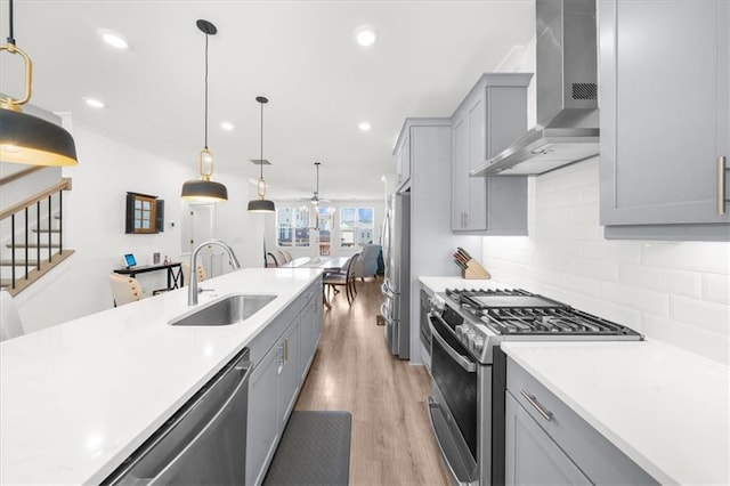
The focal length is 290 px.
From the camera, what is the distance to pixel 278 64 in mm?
2371

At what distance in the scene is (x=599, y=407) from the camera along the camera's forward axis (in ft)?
2.46

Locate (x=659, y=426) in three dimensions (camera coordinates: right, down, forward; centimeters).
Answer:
(69, 43, 69)

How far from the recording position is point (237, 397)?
107cm

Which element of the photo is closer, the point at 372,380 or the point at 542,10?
the point at 542,10

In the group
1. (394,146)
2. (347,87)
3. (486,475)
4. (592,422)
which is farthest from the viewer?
(394,146)

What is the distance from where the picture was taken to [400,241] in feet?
10.1

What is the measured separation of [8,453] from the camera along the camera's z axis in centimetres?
56

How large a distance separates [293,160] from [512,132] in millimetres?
4030

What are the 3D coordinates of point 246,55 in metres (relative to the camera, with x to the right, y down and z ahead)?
(-0.90, -1.43, 2.25)

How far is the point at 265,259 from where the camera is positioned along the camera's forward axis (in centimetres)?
776

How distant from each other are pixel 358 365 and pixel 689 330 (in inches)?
97.7

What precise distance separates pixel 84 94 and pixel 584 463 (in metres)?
4.54

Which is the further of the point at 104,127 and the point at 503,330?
the point at 104,127

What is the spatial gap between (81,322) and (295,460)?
4.43ft

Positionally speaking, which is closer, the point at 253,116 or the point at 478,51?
the point at 478,51

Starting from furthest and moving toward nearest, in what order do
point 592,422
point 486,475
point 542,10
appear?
point 542,10
point 486,475
point 592,422

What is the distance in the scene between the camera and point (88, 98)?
3061mm

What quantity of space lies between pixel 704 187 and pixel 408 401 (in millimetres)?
2228

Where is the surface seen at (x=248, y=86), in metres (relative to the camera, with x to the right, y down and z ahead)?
(-1.08, -1.45, 2.72)

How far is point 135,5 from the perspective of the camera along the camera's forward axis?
1.77 metres

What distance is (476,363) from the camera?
1305 millimetres

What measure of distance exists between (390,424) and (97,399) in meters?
1.83
